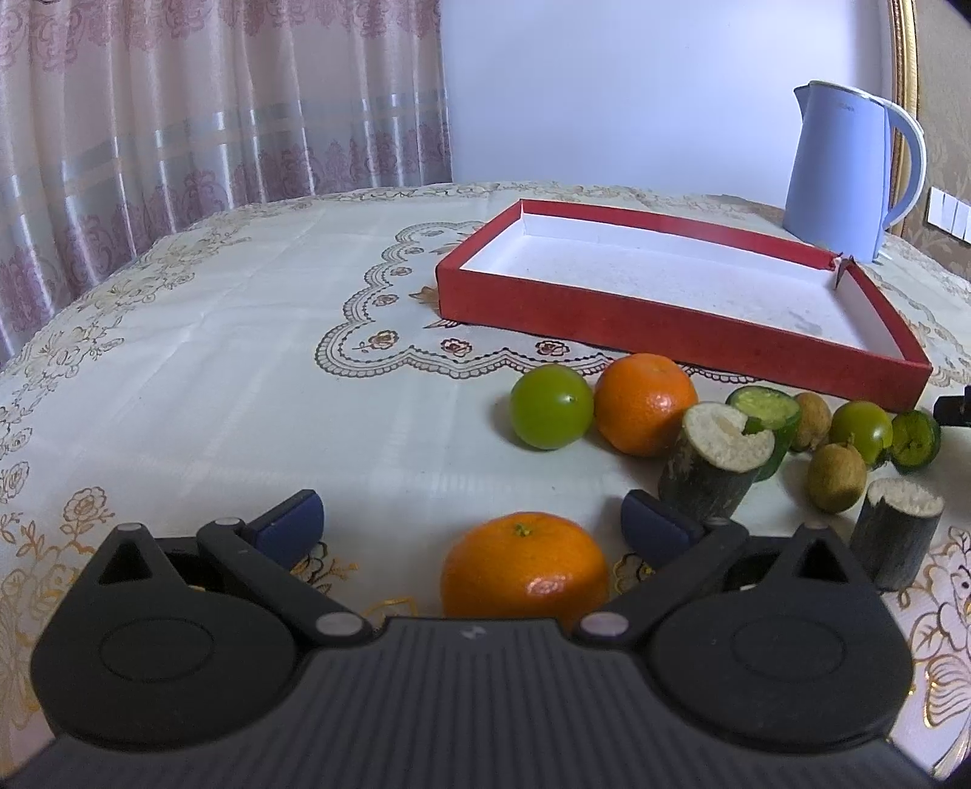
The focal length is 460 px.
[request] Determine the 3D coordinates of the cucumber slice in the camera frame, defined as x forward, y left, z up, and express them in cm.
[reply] [14.7, -11.0, -1.0]
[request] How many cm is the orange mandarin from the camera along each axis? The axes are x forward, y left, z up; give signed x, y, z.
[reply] [9.8, -1.1, -4.2]
